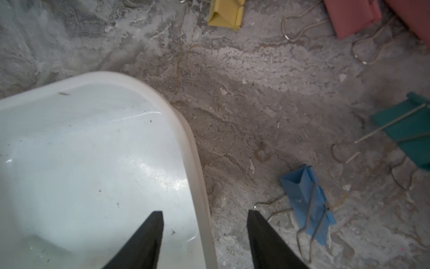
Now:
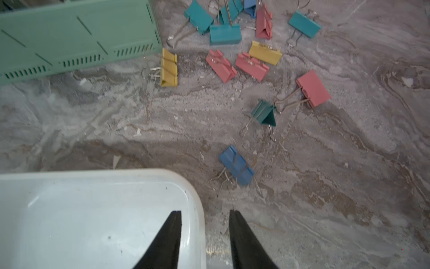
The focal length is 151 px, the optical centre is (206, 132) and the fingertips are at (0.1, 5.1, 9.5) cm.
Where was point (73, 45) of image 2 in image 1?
out of view
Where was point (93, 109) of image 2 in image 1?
[99, 49]
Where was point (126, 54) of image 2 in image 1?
out of view
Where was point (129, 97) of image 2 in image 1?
[153, 36]
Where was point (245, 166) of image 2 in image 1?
[322, 207]
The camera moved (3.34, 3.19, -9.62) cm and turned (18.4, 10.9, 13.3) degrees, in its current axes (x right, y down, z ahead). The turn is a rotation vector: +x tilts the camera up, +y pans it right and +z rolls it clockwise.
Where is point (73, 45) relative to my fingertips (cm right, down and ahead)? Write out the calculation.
Match in image 1: out of view, so can't triangulate
Depth by eye ≈ 20.5 cm
Right of the camera ≈ -18.2 cm
Down from the camera ≈ -11.1 cm
From the fingertips = (right, down, depth) − fingertips = (-18.2, -11.1, 20.5) − (0.1, 5.1, 9.5) = (-18.3, -16.2, 11.0) cm
Between the fingers? no
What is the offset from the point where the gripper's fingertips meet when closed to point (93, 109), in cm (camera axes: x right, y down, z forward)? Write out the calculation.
Match in image 1: (99, 49)
Lens distortion: small
With the camera's turn undone = (99, 49) rotated by (-18.4, -10.9, -13.3) degrees = (50, 126)
Shift in x = 50 − 93 = -43 px
Pixels from centre = 50 − 206 = -156 px
Depth = (focal length × move right − pixels from centre × move ahead) / shift = (151 × 3.34 − (-156) × (-9.62)) / (-43) = (504.34 − 1500.72) / (-43) = -996.38 / (-43) = 23.2 cm
Right of the camera ≈ -17.4 cm
Down from the camera ≈ -3.3 cm
From the fingertips = (right, down, depth) − fingertips = (-17.4, -3.3, 23.2) − (0.1, 5.1, 9.5) = (-17.5, -8.4, 13.7) cm
Between the fingers? no
